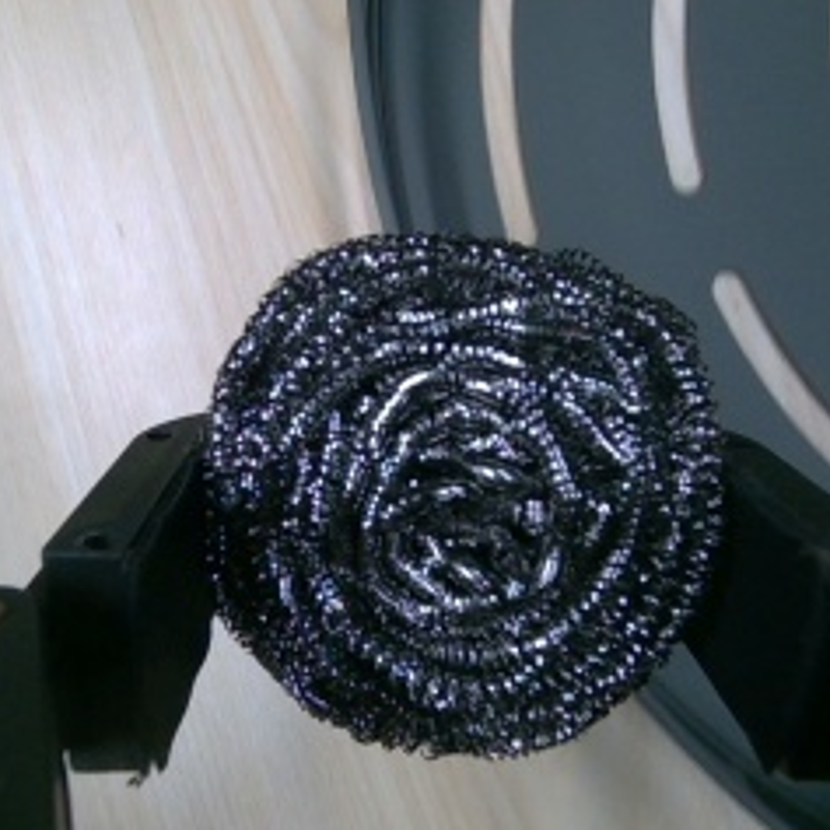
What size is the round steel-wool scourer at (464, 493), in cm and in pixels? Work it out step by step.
True span ≈ 4.5 cm
Endpoints: (464, 239), (464, 751)
Span in pixels = 751 − 239 = 512 px
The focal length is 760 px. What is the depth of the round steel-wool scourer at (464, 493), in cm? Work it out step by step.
Depth = focal length × true span ÷ span in pixels = 760 × 4.5 ÷ 512 = 6.7 cm
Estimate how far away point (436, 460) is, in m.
0.064
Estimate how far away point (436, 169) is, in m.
0.181
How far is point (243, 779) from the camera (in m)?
0.188
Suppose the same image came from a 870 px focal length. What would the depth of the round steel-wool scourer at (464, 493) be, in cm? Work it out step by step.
Depth = focal length × true span ÷ span in pixels = 870 × 4.5 ÷ 512 = 7.6 cm
